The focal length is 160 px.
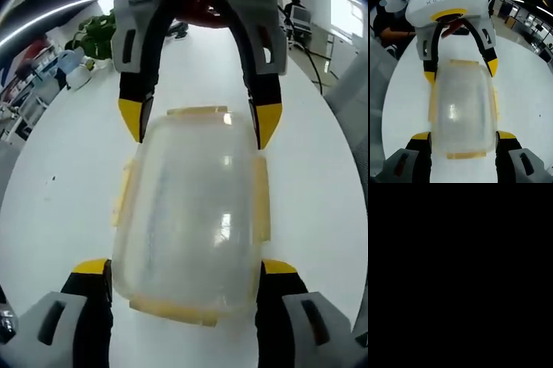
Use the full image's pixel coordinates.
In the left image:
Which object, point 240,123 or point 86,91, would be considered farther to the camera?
point 86,91

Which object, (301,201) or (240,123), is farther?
(240,123)

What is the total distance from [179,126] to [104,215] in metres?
0.164

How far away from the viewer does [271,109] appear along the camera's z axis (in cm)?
9.8

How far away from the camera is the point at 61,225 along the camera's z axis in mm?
234

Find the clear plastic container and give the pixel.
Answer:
(188, 207)

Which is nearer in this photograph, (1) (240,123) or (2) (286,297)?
(2) (286,297)

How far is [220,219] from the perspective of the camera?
152 millimetres

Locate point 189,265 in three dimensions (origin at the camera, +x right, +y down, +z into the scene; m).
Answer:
(0.005, 0.075, 0.137)

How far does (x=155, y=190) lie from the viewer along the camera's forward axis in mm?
177

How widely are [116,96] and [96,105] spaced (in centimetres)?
6.9

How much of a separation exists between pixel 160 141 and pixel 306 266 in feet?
0.758

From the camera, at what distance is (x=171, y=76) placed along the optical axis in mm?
332

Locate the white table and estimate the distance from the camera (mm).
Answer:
(57, 192), 273 mm

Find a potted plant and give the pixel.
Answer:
(96, 34)

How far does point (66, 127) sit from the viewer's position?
389 mm

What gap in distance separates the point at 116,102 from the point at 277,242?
0.424 m

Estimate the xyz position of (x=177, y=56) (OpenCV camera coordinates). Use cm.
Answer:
(-2.6, -39.7, 39.2)

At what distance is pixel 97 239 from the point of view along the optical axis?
202 mm

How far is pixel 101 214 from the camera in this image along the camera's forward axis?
0.218 meters
